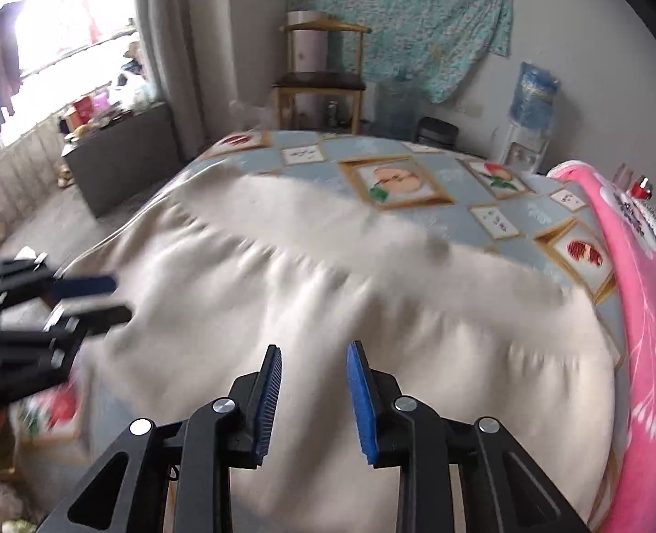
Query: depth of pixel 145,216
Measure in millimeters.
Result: about 245 millimeters
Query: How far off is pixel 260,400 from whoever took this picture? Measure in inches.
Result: about 2.9 inches
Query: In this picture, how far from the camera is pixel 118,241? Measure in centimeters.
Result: about 22.3 centimeters
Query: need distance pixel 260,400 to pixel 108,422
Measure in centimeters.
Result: about 15.1 centimeters
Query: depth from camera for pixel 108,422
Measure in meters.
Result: about 0.124 meters
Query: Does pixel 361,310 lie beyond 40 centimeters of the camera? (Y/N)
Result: N
